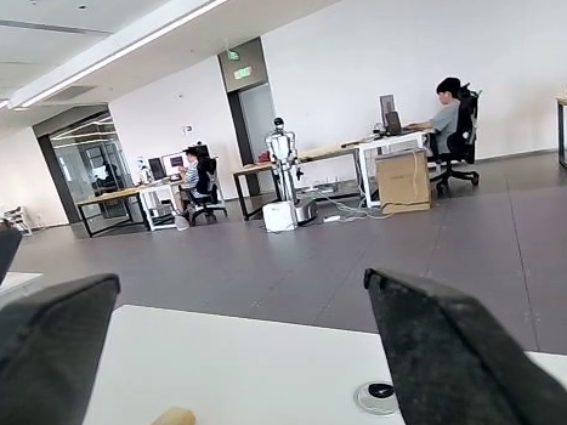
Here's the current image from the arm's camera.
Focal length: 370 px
Calculate the distance from point (231,417) to point (454,330). (Unit: centimeters)
~38.6 cm
Calculate the distance from point (181,322) to point (404,305). (Unit: centimeters)
~59.4 cm
Calculate the distance from point (444,329) to point (497,396). (Unit: centimeters)
~1.3 cm
Of point (231,417) and point (497,396), is the latter farther from the camera?
No
how far away is point (454,330) from the camera in this shot
(Unit: centimeters)
~6.5 cm
Could you estimate how far point (444,329) is from the camera in centimeters?
~6.7 cm
In this picture, how far from the camera is point (91,328) in centimeters?
~7.8 cm
Is point (181,322) at less than 91 cm from the camera?
Yes
